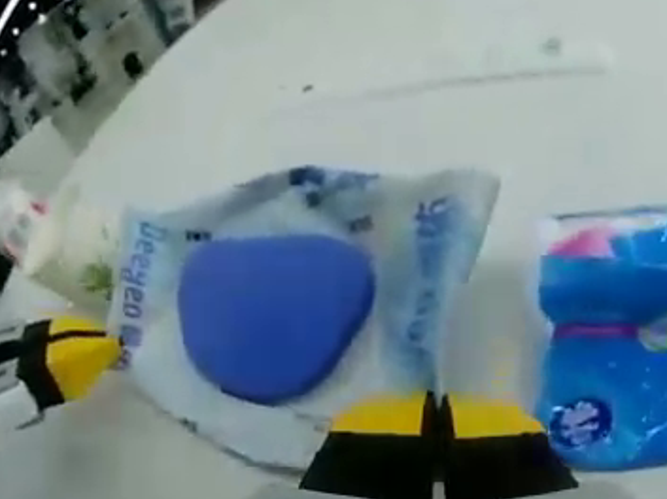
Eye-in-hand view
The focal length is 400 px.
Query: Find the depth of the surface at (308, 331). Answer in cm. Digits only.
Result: 15.6
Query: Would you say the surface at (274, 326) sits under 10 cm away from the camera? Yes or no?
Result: No
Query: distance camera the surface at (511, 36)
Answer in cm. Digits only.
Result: 25.0
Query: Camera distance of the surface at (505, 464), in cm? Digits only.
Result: 7.1
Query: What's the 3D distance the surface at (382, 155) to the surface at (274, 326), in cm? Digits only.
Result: 11.9
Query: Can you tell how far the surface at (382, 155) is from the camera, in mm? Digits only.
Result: 228
